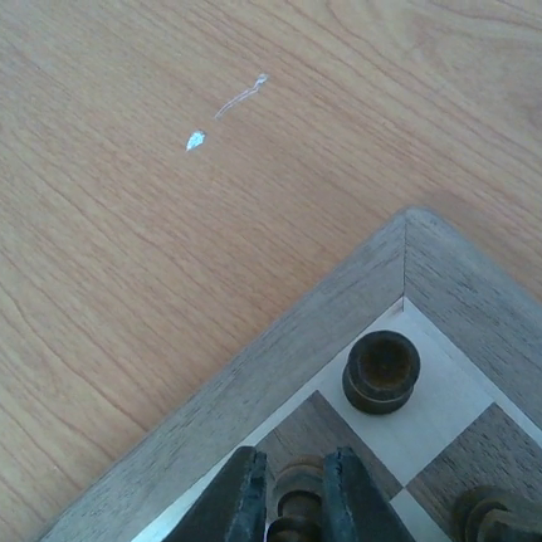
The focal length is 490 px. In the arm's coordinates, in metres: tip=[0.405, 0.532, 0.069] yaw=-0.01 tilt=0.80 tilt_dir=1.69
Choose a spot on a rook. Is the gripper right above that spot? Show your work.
Rook: pixel (381, 371)
Spot straight below the gripper: (303, 466)
Gap right in the picture ≈ 0.017 m
Gap up in the picture ≈ 0.017 m
Picture right, in the arm's axes = (cos(yaw), sin(yaw)) = (cos(-0.01), sin(-0.01)) = (1.000, -0.010)
Picture up, in the arm's axes = (-sin(yaw), cos(yaw)) = (0.010, 1.000)
Move = gap right × picture right + gap up × picture up = 0.017 × (1.000, -0.010) + 0.017 × (0.010, 1.000) = (0.017, 0.017) m
Goal = tip + move = (0.405, 0.532) + (0.017, 0.017) = (0.422, 0.549) m
Length of the move = √(0.017² + 0.017²) = 0.024 m
Lined up (within 0.02 m)? 0.024 ≥ 0.02, so no
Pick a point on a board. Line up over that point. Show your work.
Board: pixel (494, 315)
Spot straight below the gripper: (303, 466)
Gap right in the picture ≈ 0.047 m
Gap up in the picture ≈ 0.035 m
Picture right, in the arm's axes = (cos(yaw), sin(yaw)) = (cos(-0.01), sin(-0.01)) = (1.000, -0.010)
Picture up, in the arm's axes = (-sin(yaw), cos(yaw)) = (0.010, 1.000)
Move = gap right × picture right + gap up × picture up = 0.047 × (1.000, -0.010) + 0.035 × (0.010, 1.000) = (0.047, 0.035) m
Goal = tip + move = (0.405, 0.532) + (0.047, 0.035) = (0.452, 0.567) m
Length of the move = √(0.047² + 0.035²) = 0.059 m
Lined up before the move (within 0.02 m)? 0.059 ≥ 0.02, so no
